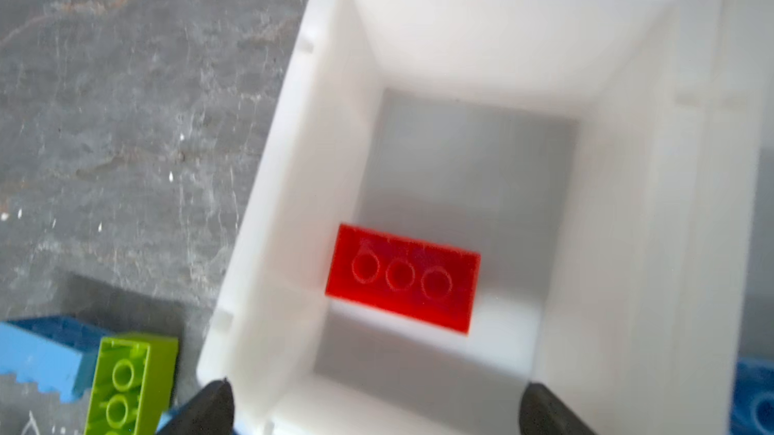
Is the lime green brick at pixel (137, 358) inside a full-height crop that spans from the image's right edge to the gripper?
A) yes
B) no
B) no
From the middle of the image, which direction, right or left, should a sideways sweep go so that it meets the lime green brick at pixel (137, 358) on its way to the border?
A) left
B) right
A) left
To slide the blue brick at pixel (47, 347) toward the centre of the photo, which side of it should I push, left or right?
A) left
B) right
A) left
